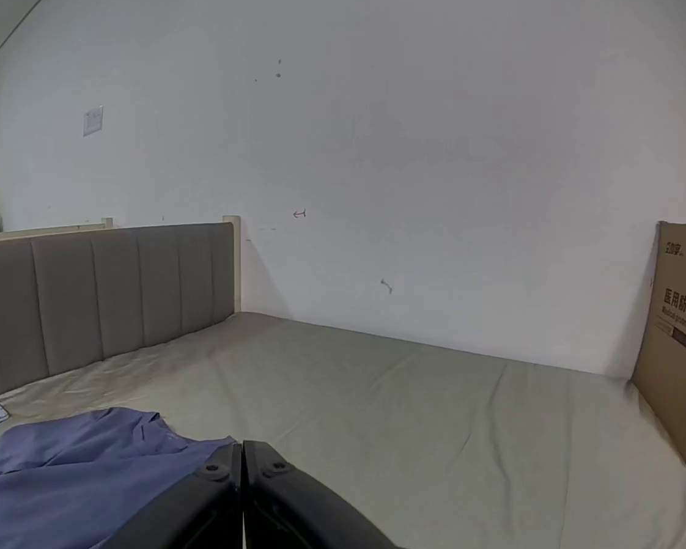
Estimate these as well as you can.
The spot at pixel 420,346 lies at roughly 114.4cm from the camera.
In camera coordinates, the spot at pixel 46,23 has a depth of 171.8cm.
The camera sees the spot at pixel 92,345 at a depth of 68.5cm.
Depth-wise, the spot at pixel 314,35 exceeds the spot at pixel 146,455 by 68.8cm.
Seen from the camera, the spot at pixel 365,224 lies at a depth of 117.2cm.
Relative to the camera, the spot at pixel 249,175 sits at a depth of 131.0cm.
